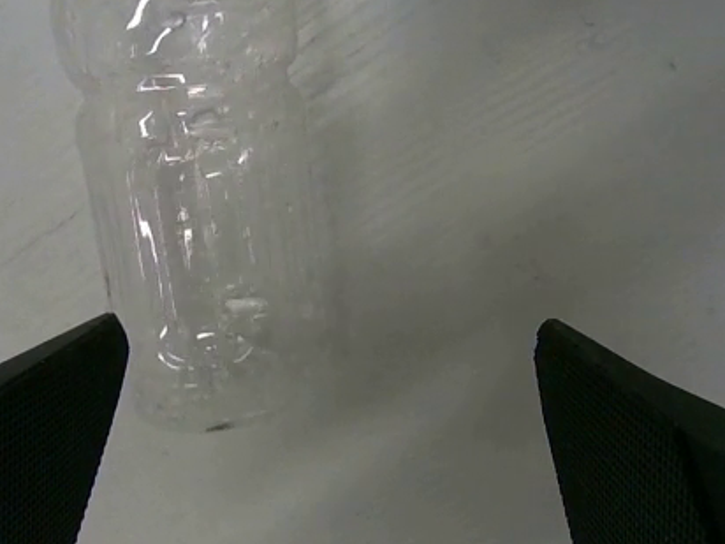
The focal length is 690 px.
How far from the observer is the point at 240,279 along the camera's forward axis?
23.1cm

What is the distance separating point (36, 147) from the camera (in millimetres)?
226

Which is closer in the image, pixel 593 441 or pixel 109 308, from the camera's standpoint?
pixel 593 441

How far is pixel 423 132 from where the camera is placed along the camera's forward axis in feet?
0.703

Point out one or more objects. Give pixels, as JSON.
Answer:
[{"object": "unlabelled clear crinkly bottle", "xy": [192, 178]}]

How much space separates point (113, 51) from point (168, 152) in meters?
0.035

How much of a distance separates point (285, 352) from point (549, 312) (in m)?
0.089

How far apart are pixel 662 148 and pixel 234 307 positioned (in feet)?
0.479

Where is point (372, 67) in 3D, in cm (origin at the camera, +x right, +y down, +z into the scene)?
(0.3, -6.3, 21.1)

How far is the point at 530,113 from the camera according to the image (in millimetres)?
210

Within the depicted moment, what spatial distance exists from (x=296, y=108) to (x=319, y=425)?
10.9 cm

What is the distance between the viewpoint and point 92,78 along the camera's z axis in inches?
8.58

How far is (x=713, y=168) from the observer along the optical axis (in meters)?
0.209

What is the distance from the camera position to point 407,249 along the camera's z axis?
224 mm

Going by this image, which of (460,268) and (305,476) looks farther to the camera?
(305,476)

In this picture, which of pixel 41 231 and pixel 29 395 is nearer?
pixel 29 395

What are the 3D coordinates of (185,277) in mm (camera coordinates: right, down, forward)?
(-60, 2, 233)

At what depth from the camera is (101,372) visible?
5.43 inches
